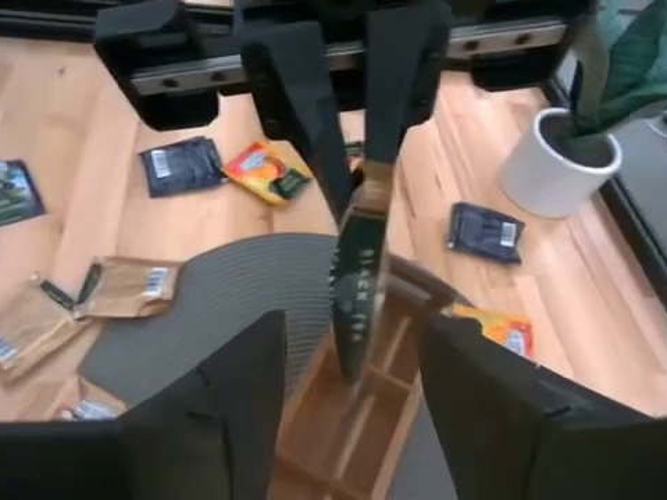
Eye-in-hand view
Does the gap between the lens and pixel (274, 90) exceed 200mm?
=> No.
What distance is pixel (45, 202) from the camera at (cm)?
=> Approx. 39.5cm.
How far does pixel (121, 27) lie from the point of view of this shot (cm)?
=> Approx. 15.7cm.
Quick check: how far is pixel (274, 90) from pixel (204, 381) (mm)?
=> Approx. 131mm.
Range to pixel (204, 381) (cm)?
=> Approx. 6.7cm.
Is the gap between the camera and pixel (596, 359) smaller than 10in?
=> No.
